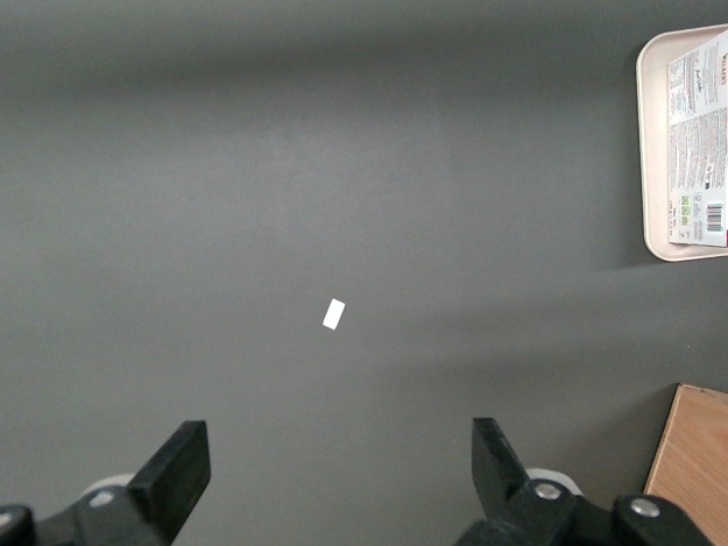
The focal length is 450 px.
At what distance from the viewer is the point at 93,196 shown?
570mm

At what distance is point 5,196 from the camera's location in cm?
57.4

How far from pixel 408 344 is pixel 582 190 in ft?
0.924

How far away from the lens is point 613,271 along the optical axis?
1.782 feet

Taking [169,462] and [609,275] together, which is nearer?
[169,462]

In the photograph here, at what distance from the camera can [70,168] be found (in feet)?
1.859

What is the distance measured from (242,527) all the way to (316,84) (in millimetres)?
594

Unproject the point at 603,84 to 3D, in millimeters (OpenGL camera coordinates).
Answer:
(279, 219, -520)

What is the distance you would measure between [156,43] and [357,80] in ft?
0.806

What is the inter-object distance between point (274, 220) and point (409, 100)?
0.716 ft

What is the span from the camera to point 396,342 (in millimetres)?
572

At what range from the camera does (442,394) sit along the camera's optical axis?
57.9cm

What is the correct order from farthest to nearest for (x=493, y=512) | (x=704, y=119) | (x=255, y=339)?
(x=255, y=339) → (x=704, y=119) → (x=493, y=512)

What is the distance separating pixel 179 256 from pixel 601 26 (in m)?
0.573

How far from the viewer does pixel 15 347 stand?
1.955ft

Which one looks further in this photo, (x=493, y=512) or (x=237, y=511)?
(x=237, y=511)

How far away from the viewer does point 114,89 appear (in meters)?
0.554

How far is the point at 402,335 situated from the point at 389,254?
4.11 inches

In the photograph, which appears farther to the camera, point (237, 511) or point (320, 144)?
point (237, 511)

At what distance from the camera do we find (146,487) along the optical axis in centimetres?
10.5

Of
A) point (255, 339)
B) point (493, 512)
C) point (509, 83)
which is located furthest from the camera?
point (255, 339)

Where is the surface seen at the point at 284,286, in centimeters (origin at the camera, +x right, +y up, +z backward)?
(-10.0, -1.8, -57.2)

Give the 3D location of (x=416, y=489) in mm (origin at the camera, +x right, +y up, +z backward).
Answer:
(70, -290, -598)
